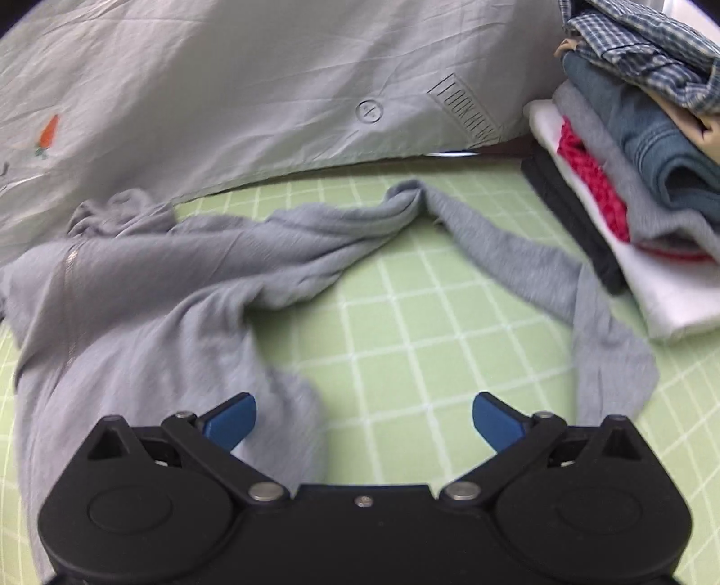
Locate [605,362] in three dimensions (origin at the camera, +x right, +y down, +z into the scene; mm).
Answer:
(159, 32, 180)

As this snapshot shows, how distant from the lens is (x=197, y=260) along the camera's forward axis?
0.724ft

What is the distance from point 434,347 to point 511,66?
0.33 meters

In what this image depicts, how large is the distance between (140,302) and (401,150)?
1.042 feet

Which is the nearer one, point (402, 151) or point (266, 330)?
point (266, 330)

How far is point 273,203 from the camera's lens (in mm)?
358

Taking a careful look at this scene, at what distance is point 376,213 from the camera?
26.9 cm

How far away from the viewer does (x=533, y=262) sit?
254 mm

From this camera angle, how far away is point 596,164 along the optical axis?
248mm

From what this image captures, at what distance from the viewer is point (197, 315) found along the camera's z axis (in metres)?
0.19

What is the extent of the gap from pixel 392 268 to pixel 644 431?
237 mm

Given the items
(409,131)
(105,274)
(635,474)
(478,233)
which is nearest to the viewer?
(635,474)

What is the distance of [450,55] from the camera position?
0.27 m

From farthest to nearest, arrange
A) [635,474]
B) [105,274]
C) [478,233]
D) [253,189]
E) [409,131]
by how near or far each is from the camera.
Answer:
[253,189] → [409,131] → [478,233] → [105,274] → [635,474]

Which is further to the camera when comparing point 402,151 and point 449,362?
point 402,151

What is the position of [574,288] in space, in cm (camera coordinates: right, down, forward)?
(16.0, -1.9, 22.3)

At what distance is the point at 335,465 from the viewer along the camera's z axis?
0.17 metres

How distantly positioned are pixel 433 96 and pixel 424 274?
209mm

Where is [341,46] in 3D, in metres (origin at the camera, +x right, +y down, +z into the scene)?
(-0.028, -0.291, 0.279)

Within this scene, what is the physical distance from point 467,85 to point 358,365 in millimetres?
315

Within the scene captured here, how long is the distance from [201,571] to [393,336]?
0.20 m

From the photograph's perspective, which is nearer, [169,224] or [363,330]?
[363,330]

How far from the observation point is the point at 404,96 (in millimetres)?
312
